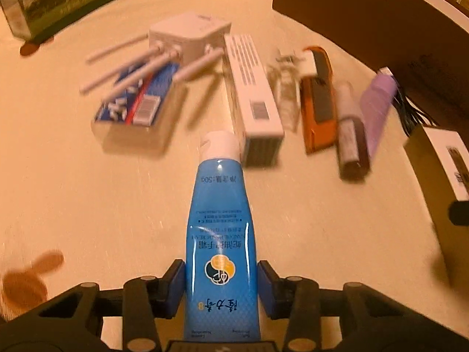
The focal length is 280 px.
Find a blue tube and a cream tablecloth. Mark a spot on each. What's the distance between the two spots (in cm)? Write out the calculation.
Blue tube: at (220, 245), depth ≈ 13.8 cm
Cream tablecloth: at (28, 172), depth ≈ 19.6 cm
Difference in the image plane ≈ 17.4 cm
Depth difference = 19.6 − 13.8 = 5.8 cm
Distance = √(difference in the image plane² + depth difference²) = √(17.4² + 5.8²) = 18.3 cm
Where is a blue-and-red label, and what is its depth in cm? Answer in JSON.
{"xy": [135, 103], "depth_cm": 18.8}
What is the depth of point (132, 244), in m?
0.174
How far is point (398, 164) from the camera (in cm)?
21.5
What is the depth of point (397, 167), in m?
0.214
